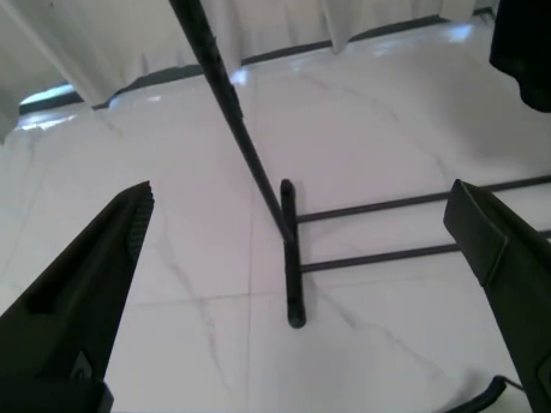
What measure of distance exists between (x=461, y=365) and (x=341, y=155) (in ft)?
1.98

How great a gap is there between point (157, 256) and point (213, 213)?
0.19 m

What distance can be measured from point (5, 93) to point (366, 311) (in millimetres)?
1591

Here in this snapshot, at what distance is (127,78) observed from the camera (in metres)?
1.50

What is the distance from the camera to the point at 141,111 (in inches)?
56.81

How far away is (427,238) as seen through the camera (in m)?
0.92

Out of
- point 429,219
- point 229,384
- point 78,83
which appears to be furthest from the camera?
point 78,83

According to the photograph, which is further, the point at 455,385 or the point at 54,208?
the point at 54,208

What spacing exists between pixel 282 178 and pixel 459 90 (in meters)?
0.58

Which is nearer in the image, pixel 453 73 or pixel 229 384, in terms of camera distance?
pixel 229 384

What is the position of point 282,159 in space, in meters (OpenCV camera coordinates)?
(0.022, -0.140, 1.161)

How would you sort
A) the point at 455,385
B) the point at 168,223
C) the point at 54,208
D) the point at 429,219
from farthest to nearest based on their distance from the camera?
1. the point at 54,208
2. the point at 168,223
3. the point at 429,219
4. the point at 455,385

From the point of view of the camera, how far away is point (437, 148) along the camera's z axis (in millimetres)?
1059

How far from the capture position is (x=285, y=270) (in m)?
0.93

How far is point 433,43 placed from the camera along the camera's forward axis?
128.7 cm

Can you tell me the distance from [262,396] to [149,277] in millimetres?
431

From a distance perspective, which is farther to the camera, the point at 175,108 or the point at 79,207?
the point at 175,108

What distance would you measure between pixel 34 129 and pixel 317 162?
1171 mm

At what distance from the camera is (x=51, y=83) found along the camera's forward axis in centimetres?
151.8

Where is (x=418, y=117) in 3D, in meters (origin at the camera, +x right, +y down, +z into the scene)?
(0.413, -0.258, 1.132)

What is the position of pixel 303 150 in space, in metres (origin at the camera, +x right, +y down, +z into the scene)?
(0.082, -0.165, 1.161)

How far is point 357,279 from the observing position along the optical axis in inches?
35.75

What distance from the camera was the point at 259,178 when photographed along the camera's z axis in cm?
74.3
